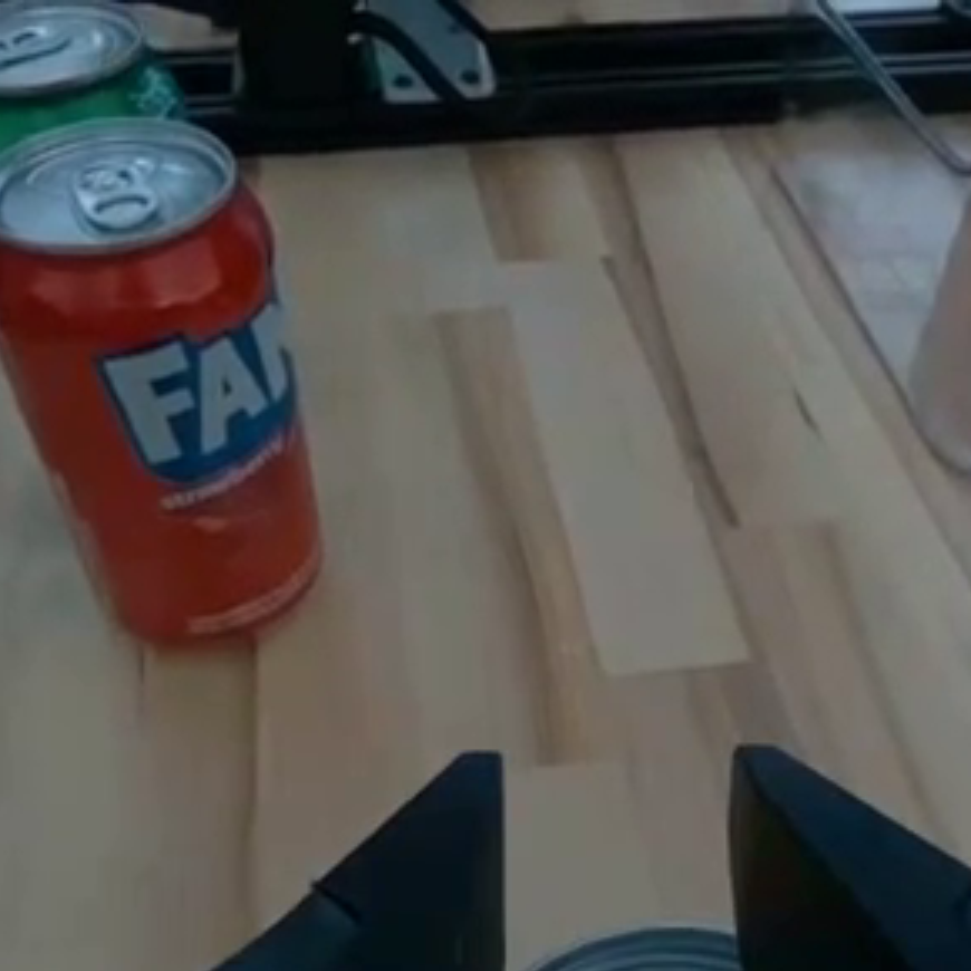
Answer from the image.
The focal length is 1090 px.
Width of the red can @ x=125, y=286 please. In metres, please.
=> I'd put it at 0.060 m.
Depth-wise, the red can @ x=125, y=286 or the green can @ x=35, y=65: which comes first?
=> The red can is closer.
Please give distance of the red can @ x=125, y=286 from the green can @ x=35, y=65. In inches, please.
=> It's about 3.7 in.
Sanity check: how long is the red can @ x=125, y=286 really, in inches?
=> It comes to about 5.0 in.
